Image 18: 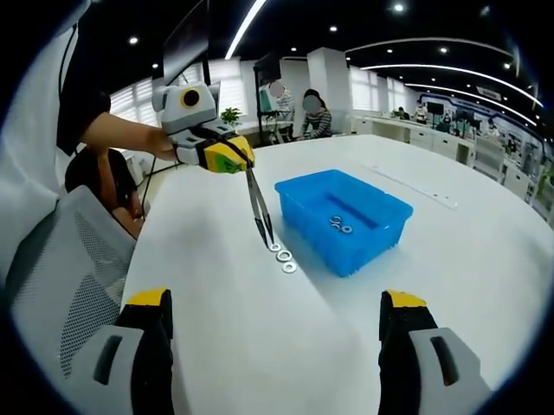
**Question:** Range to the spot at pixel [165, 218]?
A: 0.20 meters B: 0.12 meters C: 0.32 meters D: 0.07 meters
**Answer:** C

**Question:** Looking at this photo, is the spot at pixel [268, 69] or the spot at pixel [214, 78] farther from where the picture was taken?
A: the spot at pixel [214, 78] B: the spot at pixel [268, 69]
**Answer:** A

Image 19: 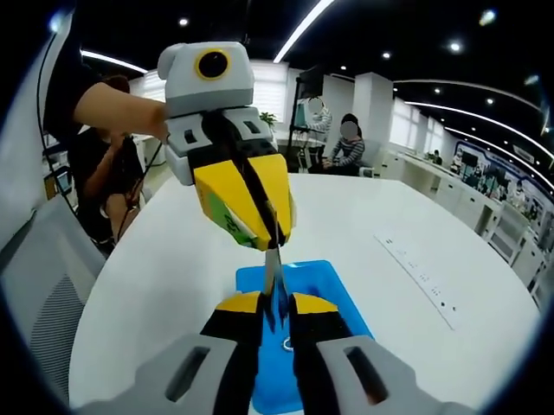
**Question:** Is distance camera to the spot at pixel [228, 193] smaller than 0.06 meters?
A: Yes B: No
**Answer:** B

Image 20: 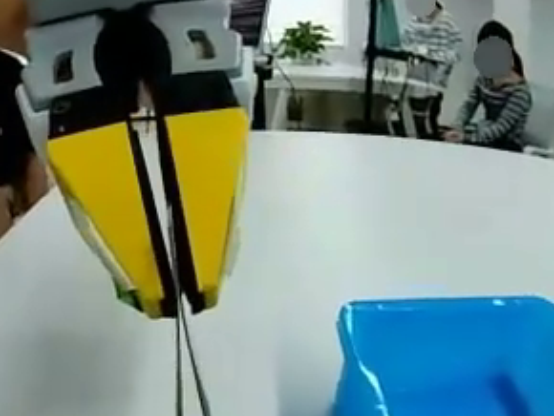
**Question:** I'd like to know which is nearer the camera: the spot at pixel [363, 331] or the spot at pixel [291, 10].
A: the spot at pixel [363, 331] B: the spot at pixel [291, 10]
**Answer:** A

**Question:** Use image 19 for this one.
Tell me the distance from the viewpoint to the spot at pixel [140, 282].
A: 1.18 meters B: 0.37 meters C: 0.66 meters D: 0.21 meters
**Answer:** D

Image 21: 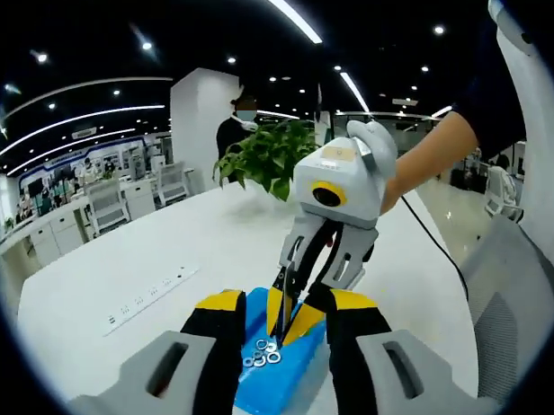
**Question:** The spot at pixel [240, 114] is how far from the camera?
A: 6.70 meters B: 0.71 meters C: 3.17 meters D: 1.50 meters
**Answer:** D

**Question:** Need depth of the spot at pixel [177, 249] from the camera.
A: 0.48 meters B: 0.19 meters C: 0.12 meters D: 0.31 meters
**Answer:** A

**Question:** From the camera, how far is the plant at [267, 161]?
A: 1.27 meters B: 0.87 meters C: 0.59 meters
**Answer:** C

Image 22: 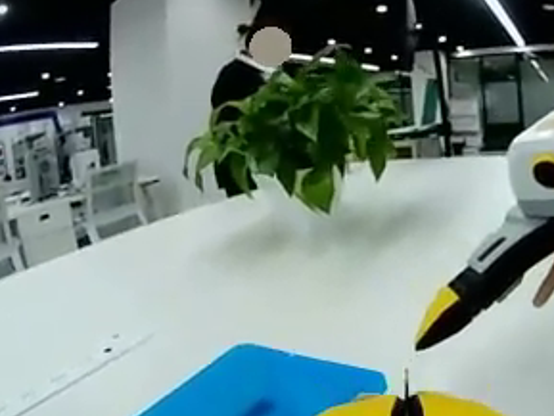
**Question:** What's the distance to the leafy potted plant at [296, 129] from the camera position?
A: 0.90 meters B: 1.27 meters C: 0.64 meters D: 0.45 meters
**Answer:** C

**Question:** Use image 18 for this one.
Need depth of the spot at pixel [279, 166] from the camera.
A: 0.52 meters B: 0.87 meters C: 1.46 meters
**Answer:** A

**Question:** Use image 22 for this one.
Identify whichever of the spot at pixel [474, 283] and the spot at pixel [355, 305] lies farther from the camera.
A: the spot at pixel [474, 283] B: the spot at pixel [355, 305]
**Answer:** B

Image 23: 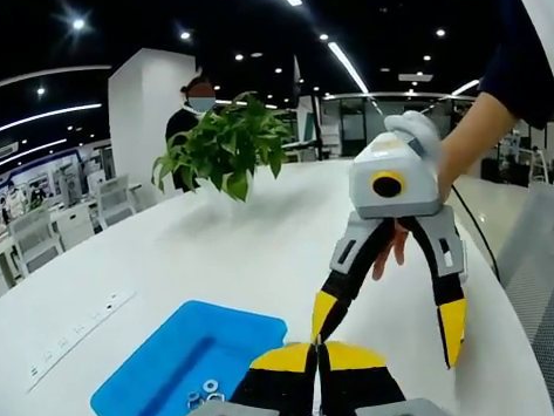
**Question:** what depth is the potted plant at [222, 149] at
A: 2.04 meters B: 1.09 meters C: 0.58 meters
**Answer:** C

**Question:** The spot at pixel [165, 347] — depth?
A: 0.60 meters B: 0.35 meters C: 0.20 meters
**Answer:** C

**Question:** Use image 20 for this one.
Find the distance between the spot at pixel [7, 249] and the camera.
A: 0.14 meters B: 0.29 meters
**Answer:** B

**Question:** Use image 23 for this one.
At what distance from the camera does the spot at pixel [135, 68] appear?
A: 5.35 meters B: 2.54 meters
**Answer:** B

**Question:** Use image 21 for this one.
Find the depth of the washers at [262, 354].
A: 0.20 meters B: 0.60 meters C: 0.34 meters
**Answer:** A

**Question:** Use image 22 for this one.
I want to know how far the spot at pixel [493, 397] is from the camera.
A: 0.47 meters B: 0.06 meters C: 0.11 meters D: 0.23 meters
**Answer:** D

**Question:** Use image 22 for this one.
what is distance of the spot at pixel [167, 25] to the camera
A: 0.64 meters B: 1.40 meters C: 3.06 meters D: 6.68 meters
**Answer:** C

